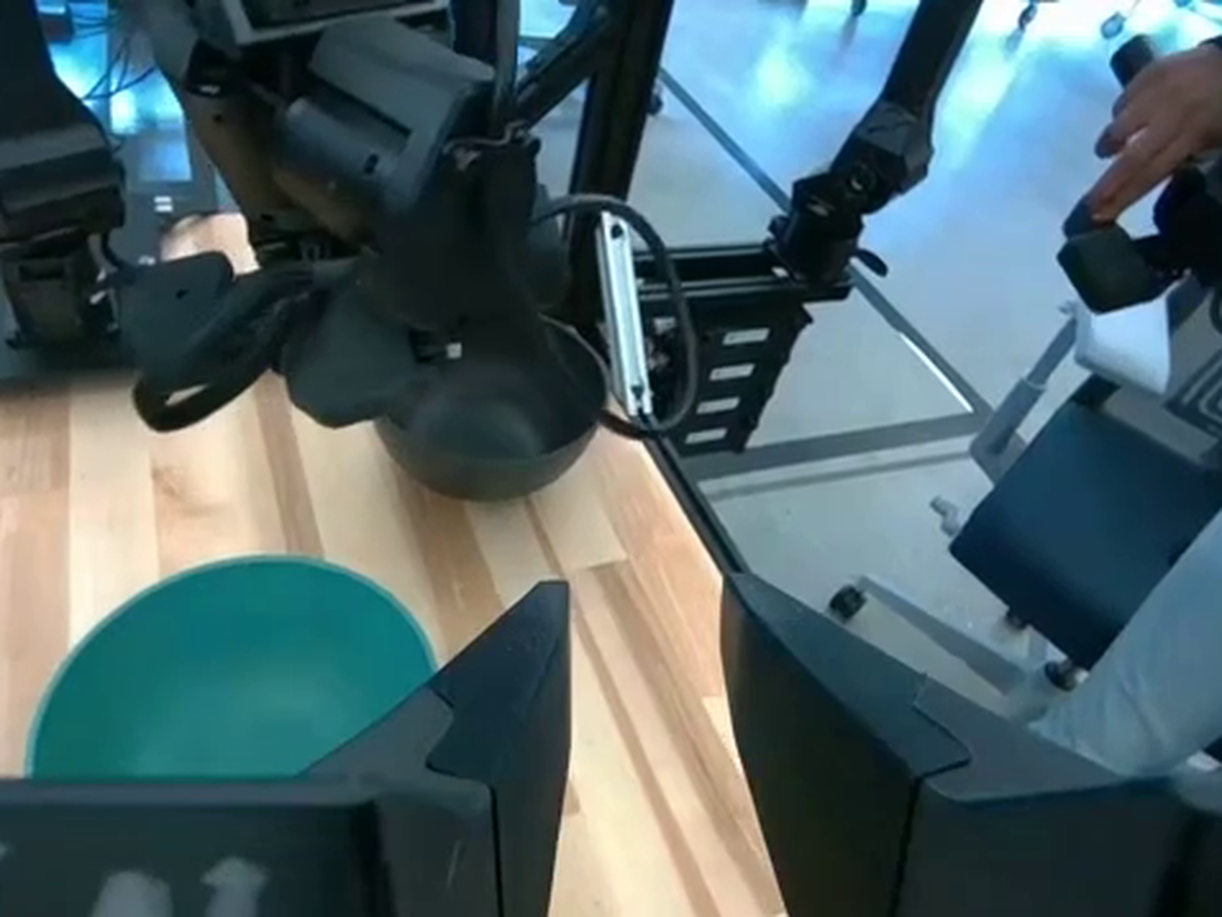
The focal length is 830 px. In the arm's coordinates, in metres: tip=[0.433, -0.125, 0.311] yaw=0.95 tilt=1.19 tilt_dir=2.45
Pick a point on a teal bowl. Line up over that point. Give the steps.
Teal bowl: pixel (254, 662)
Going straight down, the gripper lands: below the image
Error right in the image ≈ -0.116 m
Error up in the image ≈ 0.160 m
Image right, in the arm's axes = (cos(yaw), sin(yaw)) = (cos(0.95), sin(0.95)) = (0.582, 0.813)
Image up, in the arm's axes = (-sin(yaw), cos(yaw)) = (-0.813, 0.582)
Move = error right × image right + error up × image up = -0.116 × (0.582, 0.813) + 0.160 × (-0.813, 0.582) = (-0.198, -0.001) m
New position = tip + move = (0.433, -0.125) + (-0.198, -0.001) = (0.235, -0.126) m
Length of the move = √((-0.198)² + (-0.001)²) = 0.198 m
Already lined up (within 0.02 m)? 0.198 ≥ 0.02, so no
